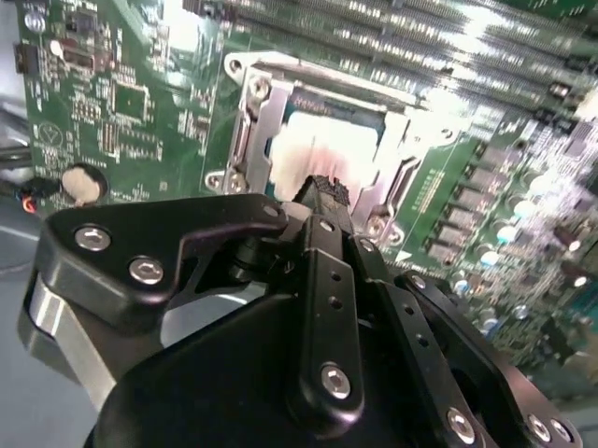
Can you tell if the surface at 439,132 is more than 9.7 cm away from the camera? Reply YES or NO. YES
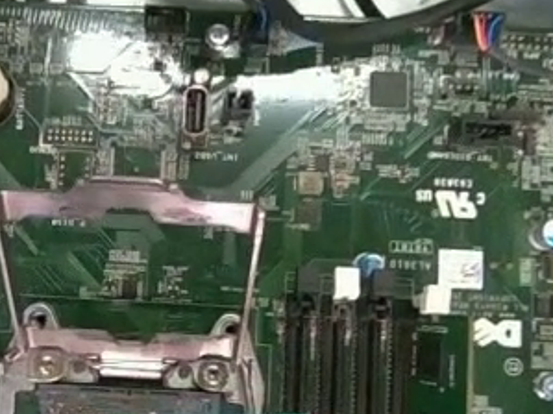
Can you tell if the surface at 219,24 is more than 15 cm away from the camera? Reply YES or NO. YES
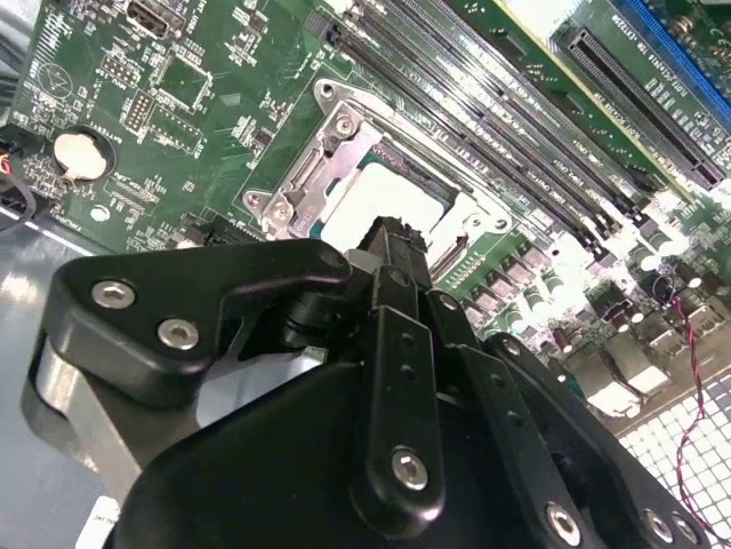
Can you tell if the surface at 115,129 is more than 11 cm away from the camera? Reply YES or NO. YES
